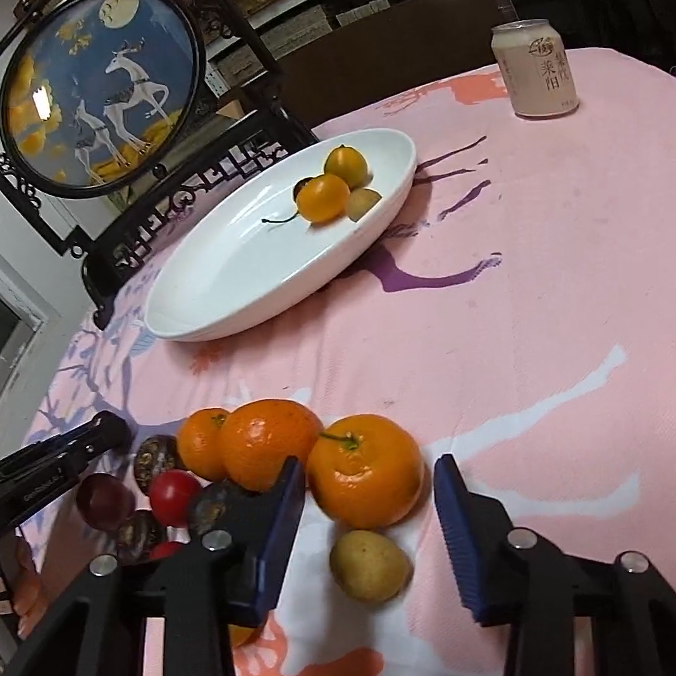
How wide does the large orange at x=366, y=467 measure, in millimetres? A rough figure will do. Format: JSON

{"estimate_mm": 38}

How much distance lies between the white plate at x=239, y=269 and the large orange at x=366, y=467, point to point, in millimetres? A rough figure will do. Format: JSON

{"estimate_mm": 248}

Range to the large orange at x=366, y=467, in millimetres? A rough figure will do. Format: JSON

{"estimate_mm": 118}

